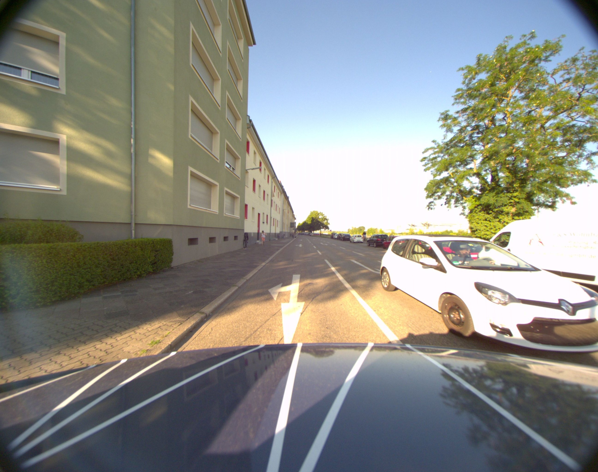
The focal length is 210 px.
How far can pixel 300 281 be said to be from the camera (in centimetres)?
714

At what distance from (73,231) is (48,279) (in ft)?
11.2

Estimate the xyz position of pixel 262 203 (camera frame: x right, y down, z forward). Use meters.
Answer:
(-4.67, -4.25, 25.88)

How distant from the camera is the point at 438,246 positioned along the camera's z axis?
13.3 ft

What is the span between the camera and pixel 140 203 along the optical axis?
7079 millimetres

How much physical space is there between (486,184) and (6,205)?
2534 cm

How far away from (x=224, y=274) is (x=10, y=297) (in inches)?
194

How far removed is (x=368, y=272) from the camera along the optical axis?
8769mm

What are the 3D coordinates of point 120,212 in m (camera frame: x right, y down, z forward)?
(-5.82, -0.84, 6.82)

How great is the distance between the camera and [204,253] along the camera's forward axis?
10.5 m

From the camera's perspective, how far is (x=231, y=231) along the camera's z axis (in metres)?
14.2

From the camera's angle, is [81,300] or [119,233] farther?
[119,233]

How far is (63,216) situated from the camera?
6.10 meters

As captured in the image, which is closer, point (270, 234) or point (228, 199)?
point (228, 199)

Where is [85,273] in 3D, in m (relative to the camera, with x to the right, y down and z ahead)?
(-4.45, 0.72, 4.36)

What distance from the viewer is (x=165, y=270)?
23.5 ft

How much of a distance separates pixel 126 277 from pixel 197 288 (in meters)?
1.79

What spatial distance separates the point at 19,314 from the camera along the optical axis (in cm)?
344

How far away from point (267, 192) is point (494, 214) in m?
24.0

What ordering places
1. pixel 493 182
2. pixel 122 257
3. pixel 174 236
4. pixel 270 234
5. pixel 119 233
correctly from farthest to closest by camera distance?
pixel 270 234 > pixel 493 182 > pixel 174 236 > pixel 119 233 > pixel 122 257

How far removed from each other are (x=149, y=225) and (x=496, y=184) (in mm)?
23446

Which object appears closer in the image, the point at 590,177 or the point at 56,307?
the point at 56,307

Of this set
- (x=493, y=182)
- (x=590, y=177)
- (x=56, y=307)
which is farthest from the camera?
(x=493, y=182)
